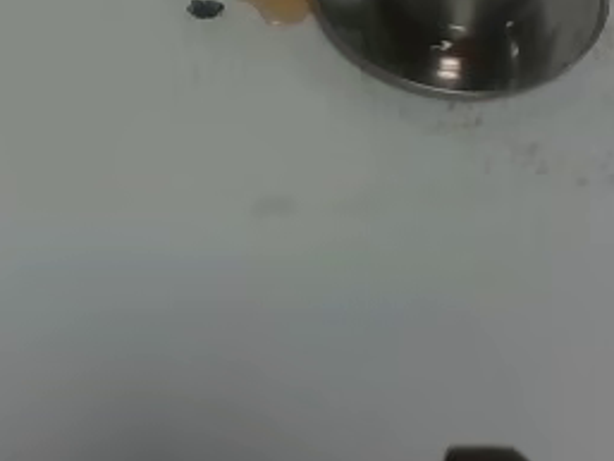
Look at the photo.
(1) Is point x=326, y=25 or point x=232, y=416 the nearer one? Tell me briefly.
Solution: Between point x=326, y=25 and point x=232, y=416, the lens is nearest to point x=232, y=416.
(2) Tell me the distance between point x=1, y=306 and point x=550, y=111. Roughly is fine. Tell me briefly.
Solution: The straight-line distance between point x=1, y=306 and point x=550, y=111 is 174 millimetres.
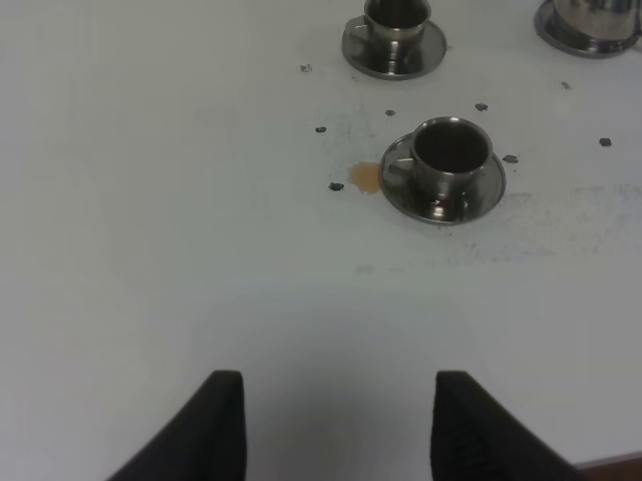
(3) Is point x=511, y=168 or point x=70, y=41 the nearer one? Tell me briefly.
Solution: Between point x=511, y=168 and point x=70, y=41, the lens is nearest to point x=511, y=168.
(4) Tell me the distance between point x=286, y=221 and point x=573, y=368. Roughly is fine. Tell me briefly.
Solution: The straight-line distance between point x=286, y=221 and point x=573, y=368 is 210 millimetres.
